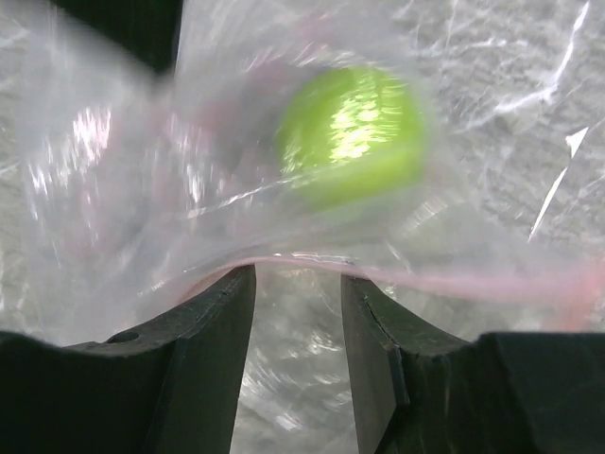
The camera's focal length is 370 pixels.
1. the depth at the point at [27, 313]?
Roughly 221 millimetres.
2. how far between the point at [94, 162] and the point at [27, 313]
Roughly 103 millimetres.
3. Compared with the point at [516, 320], is the point at [94, 162] farther from the camera?
Yes.
4. Give me the range from the camera to the point at [31, 244].
Roughly 234 millimetres.
5. i need the depth for the point at [95, 170]
Roughly 249 millimetres.
6. what is distance of the point at [410, 291] to the camera
Roughly 220 millimetres.
7. For this image, determine the depth of the point at [265, 253].
Roughly 228 millimetres.
8. What's the spatial distance between the point at [265, 253] and the point at [31, 244]?
Roughly 150 millimetres.
